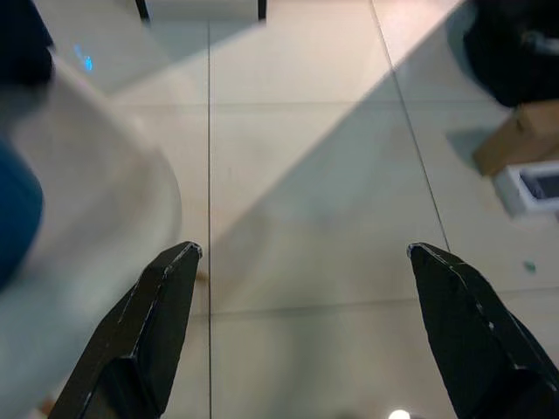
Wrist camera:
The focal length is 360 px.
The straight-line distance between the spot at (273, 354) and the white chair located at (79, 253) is 51 cm.
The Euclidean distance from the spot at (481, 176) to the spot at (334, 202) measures 42 cm.
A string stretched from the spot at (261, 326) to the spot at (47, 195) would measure 52 cm.
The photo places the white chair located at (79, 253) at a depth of 40 cm.
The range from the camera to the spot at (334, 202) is 89 cm.
